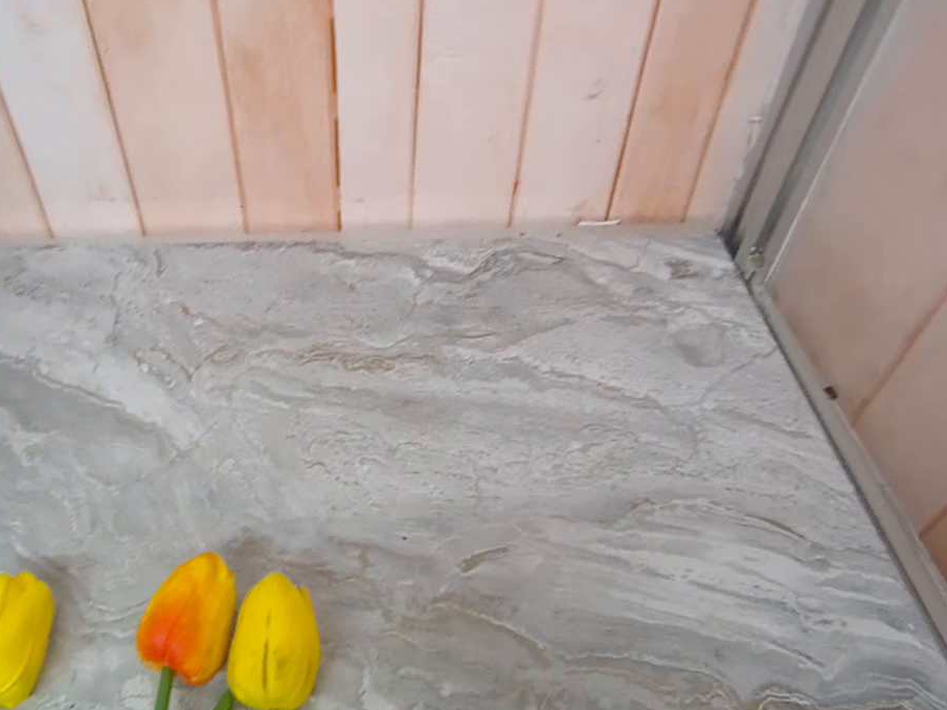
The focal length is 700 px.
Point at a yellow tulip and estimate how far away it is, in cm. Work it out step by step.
Position in the image: (272, 665)
Endpoints: (233, 633), (321, 655)
Apparent size = sqrt((321 - 233)**2 + (655 - 633)**2) = 91 px
Physical size ~ 3.3 cm
Depth = focal length * physical size / apparent size = 700 * 3.3 / 91 = 25.4 cm
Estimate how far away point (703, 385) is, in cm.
37.3
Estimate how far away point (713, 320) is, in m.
0.405
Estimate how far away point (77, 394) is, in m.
0.374
